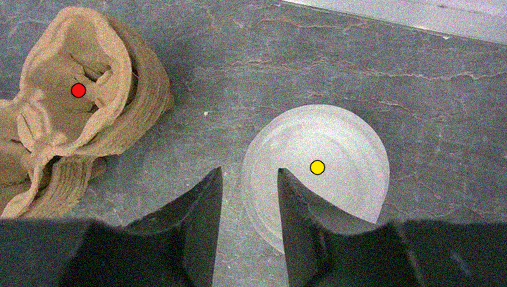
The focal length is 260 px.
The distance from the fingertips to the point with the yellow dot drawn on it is 4.9 cm.
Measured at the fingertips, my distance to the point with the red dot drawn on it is 20.0 cm.
